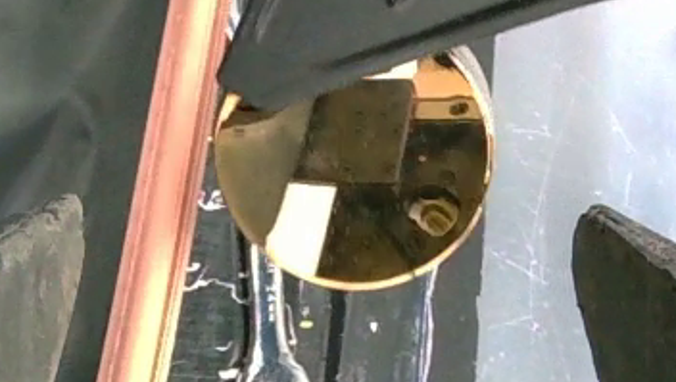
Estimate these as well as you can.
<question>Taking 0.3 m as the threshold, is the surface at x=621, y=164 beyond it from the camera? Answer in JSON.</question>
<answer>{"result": true}</answer>
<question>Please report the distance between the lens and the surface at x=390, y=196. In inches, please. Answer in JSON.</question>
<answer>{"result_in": 7}</answer>
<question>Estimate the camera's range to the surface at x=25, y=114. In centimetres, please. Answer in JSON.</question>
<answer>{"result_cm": 23}</answer>
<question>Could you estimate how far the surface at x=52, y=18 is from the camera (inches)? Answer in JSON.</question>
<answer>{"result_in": 9}</answer>
